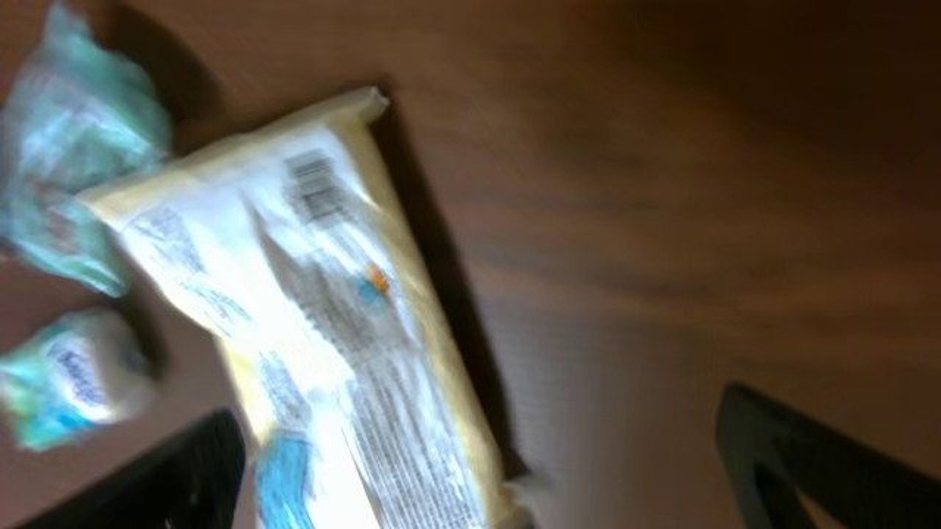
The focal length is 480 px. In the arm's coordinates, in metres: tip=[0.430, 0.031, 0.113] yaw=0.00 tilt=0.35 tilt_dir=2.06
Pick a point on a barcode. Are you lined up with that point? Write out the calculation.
Barcode: at (318, 196)
Spot straight below the gripper: (513, 307)
Offset right in the picture ≈ -0.075 m
Offset up in the picture ≈ 0.049 m
Picture right, in the arm's axes = (cos(yaw), sin(yaw)) = (cos(0.00), sin(0.00)) = (1.000, 0.000)
Picture up, in the arm's axes = (-sin(yaw), cos(yaw)) = (0.000, 1.000)
Move = offset right × picture right + offset up × picture up = -0.075 × (1.000, 0.000) + 0.049 × (0.000, 1.000) = (-0.075, 0.049) m
New position = tip + move = (0.430, 0.031) + (-0.075, 0.049) = (0.355, 0.080) m
Length of the move = √((-0.075)² + 0.049²) = 0.090 m
Lined up (within 0.02 m)? 0.090 ≥ 0.02, so no
